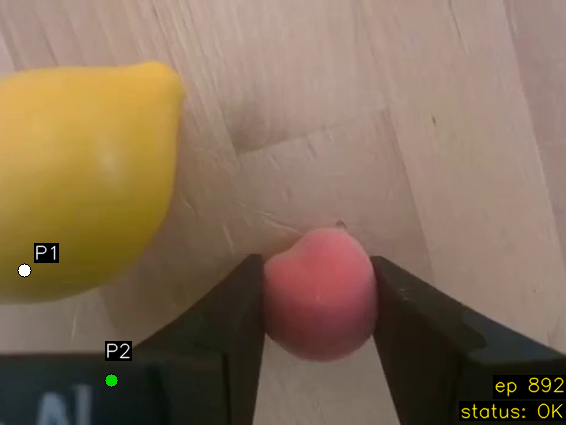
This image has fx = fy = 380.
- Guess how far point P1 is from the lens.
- Estimated at 68 mm.
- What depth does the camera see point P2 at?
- Point P2 sits about 35 mm away.
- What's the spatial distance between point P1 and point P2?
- I get 45 mm.
